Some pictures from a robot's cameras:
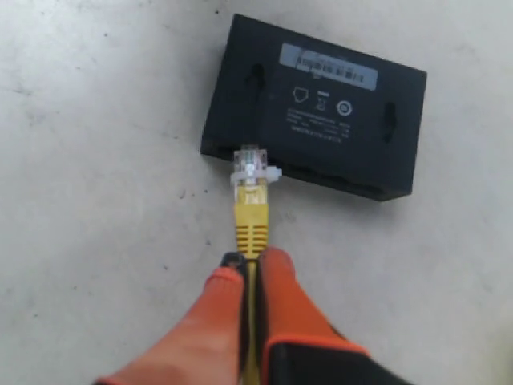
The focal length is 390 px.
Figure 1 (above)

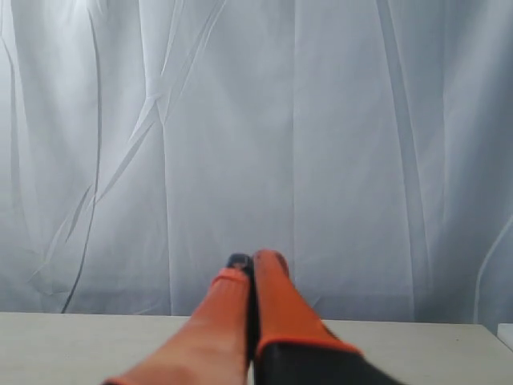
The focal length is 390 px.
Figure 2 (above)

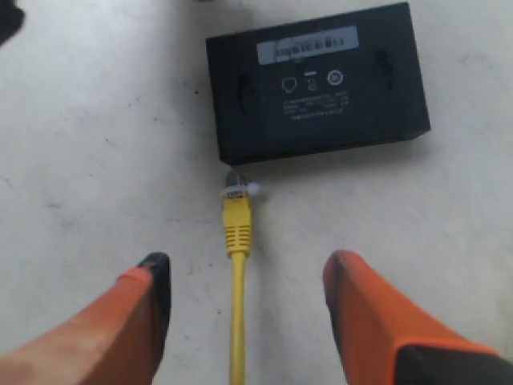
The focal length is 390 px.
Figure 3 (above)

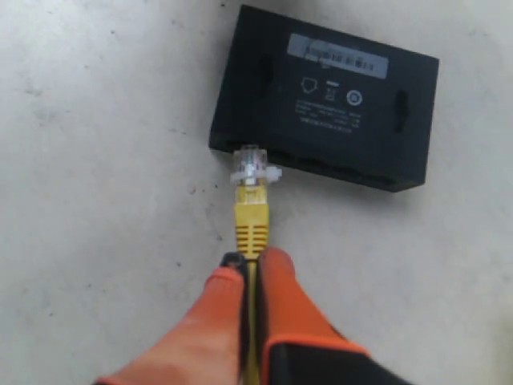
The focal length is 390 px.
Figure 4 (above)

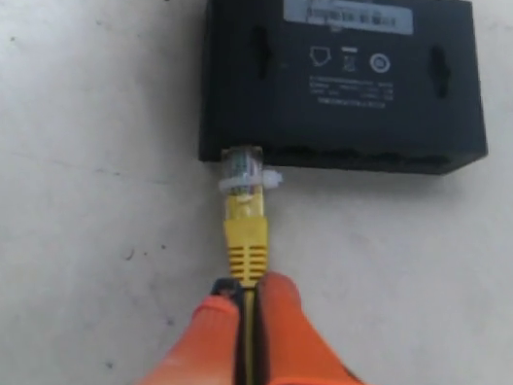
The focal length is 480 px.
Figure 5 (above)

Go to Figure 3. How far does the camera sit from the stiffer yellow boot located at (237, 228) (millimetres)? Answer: 158 mm from the camera.
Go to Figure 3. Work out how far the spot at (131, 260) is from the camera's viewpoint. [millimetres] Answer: The depth is 182 mm.
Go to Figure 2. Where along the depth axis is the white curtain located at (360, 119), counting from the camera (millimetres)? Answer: Somewhere near 729 mm.
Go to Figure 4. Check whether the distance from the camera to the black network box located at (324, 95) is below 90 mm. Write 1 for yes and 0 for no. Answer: 0
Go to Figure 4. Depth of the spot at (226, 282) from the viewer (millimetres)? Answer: Around 95 mm.
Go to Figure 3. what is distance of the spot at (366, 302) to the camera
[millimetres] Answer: The camera is 89 mm from the spot at (366, 302).
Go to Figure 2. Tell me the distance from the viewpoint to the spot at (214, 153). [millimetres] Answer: Looks like 753 mm.
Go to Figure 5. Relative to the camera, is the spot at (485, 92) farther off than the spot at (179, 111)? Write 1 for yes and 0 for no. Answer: 1
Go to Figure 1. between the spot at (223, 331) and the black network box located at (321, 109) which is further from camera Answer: The black network box located at (321, 109) sits farther back.
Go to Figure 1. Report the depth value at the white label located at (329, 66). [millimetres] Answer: Depth: 154 mm.
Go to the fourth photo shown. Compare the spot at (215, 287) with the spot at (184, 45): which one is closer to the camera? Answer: The spot at (215, 287) is the nearer one.
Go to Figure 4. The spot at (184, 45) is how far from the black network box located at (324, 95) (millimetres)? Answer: About 65 mm.
